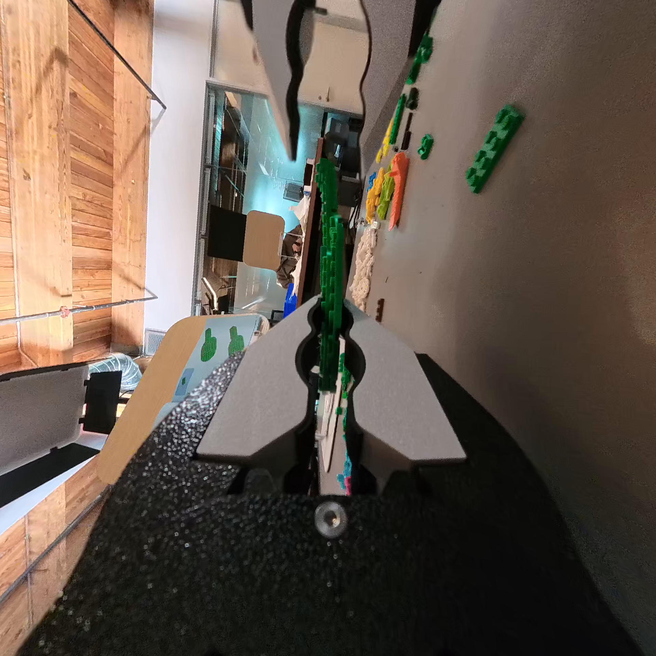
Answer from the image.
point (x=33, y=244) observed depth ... 8.1 feet.
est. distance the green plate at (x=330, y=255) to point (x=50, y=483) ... 9.1 feet.
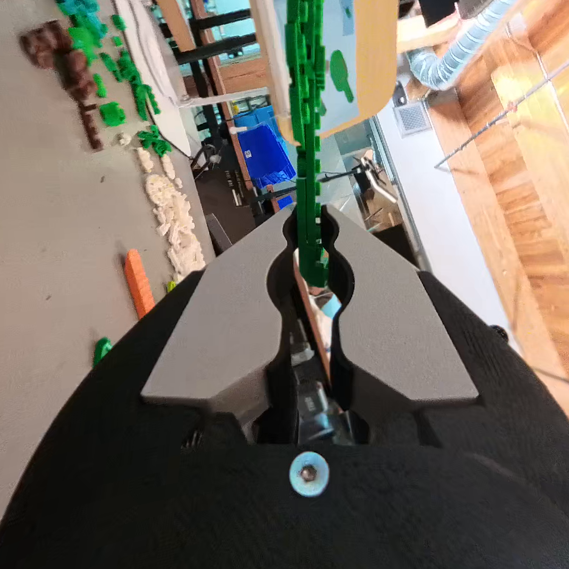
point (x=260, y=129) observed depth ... 6.1 feet.
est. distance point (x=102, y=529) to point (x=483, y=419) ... 0.2 feet.
